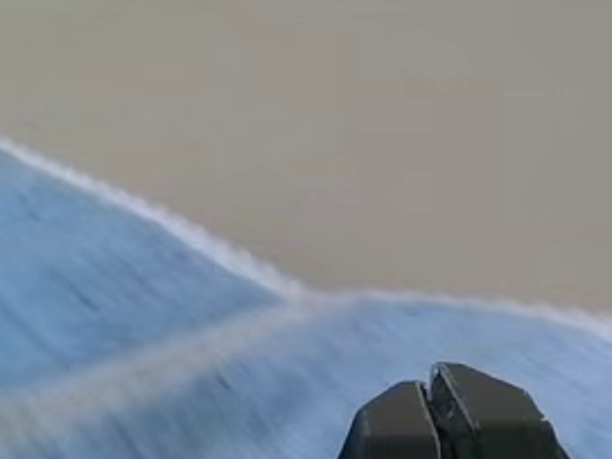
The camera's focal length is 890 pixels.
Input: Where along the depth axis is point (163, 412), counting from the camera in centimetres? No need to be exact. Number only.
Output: 11
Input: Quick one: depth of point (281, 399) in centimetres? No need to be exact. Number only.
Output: 11
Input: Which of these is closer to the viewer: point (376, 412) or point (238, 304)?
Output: point (376, 412)
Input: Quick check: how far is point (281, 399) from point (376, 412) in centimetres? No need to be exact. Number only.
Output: 4
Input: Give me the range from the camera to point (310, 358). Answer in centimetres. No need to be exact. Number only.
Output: 12
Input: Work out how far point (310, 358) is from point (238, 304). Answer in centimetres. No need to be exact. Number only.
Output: 2
